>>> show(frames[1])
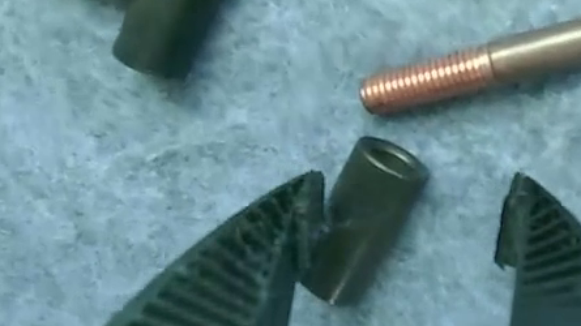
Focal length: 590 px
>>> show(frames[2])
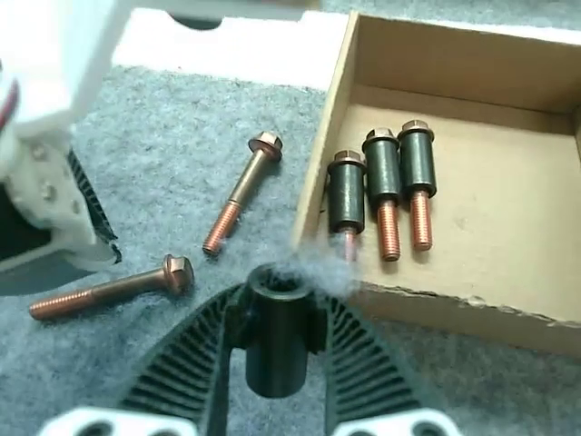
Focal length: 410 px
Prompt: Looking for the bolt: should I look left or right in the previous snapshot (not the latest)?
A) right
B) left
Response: A)

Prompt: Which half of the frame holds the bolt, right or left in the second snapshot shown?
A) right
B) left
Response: B)

